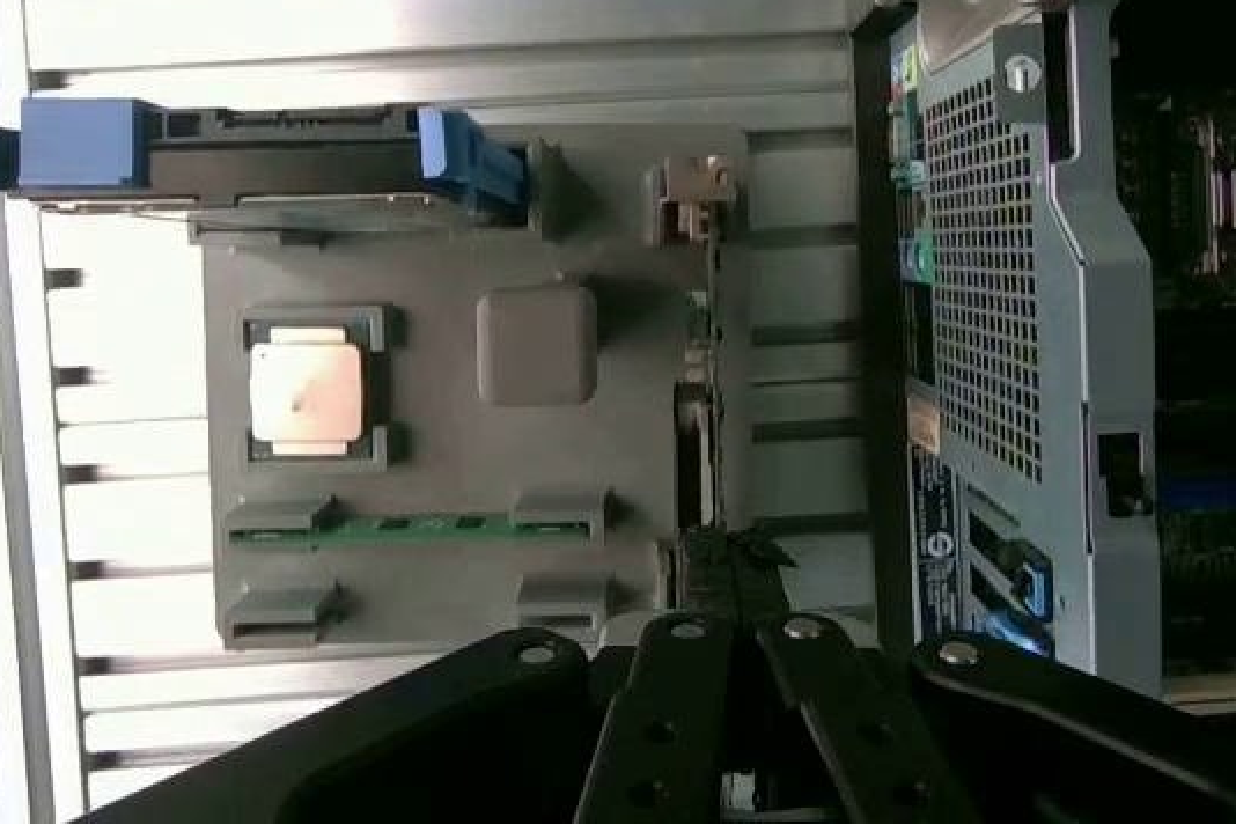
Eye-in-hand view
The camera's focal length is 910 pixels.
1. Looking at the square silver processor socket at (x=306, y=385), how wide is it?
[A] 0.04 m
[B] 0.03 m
A
